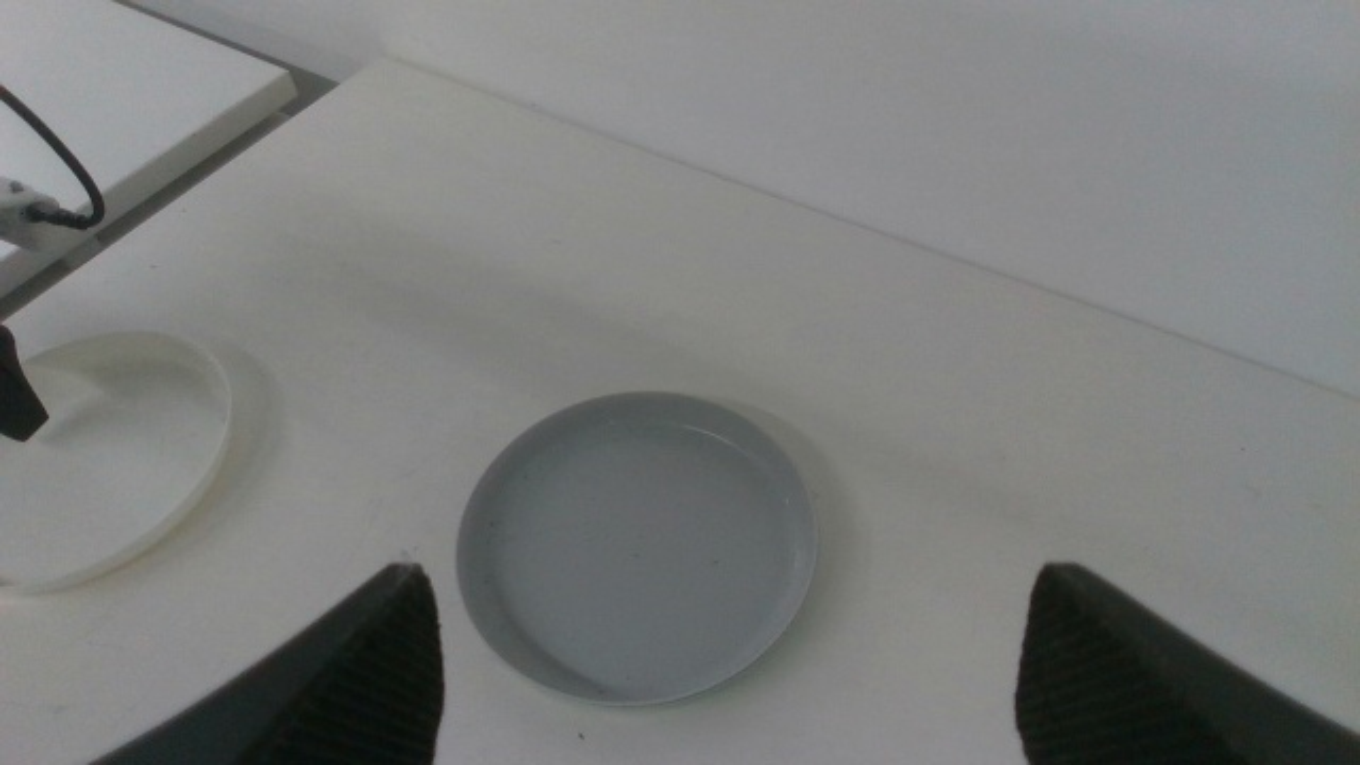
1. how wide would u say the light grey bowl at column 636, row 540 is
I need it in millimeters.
approximately 189 millimeters
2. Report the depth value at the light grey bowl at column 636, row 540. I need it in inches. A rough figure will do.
approximately 20 inches
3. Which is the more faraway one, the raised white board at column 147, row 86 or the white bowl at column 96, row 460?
the raised white board
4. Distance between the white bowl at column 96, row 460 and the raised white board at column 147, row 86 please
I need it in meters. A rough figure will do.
approximately 0.41 meters
